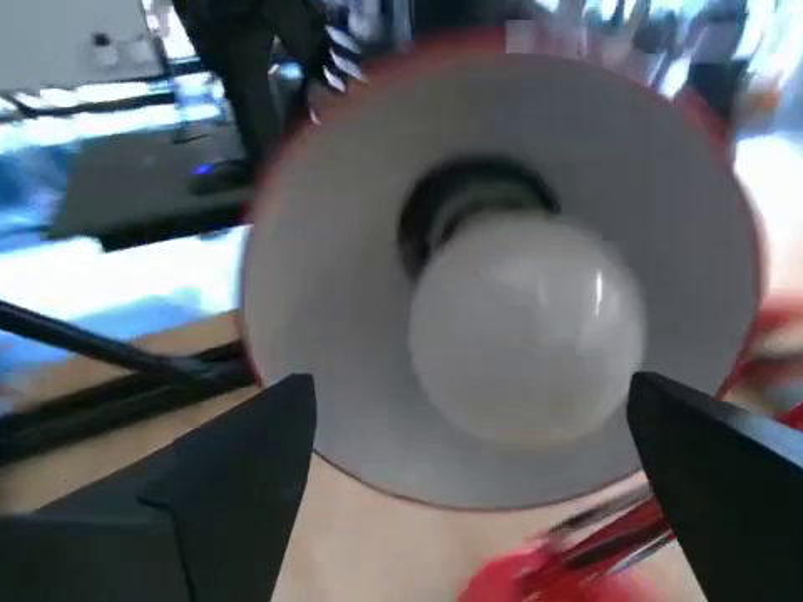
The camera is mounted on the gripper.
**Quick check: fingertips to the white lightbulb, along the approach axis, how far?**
2 cm

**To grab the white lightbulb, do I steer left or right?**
right

